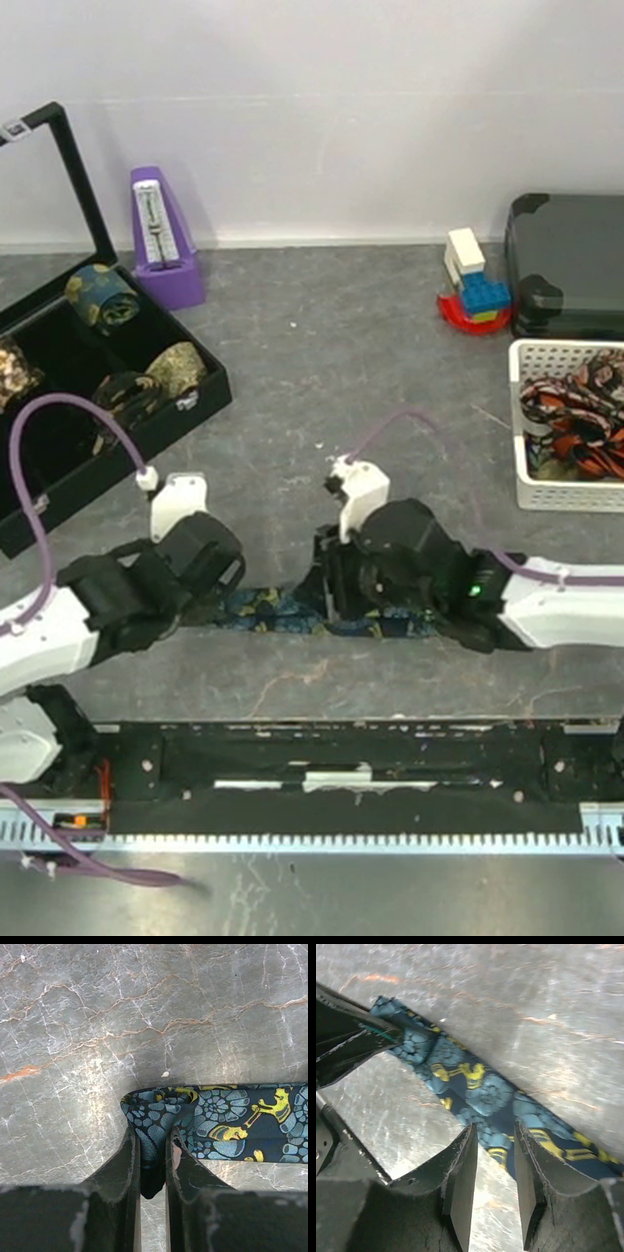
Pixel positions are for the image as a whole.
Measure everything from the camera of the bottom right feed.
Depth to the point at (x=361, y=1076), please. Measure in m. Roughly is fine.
0.32 metres or so.
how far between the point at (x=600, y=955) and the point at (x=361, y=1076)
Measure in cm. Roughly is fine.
About 26 centimetres, straight-line.
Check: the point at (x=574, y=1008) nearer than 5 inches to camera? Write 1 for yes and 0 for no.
0
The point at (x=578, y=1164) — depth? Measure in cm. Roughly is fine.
Looks like 17 centimetres.
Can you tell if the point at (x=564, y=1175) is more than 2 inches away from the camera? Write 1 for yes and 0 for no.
1
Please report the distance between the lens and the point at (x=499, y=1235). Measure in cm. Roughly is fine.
It's about 22 centimetres away.
